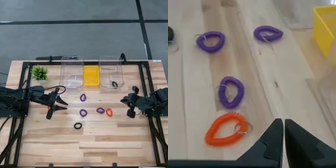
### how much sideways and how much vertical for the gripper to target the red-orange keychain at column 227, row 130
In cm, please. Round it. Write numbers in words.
left seven centimetres / down seven centimetres

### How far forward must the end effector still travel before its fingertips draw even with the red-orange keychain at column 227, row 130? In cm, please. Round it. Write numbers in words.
eleven centimetres

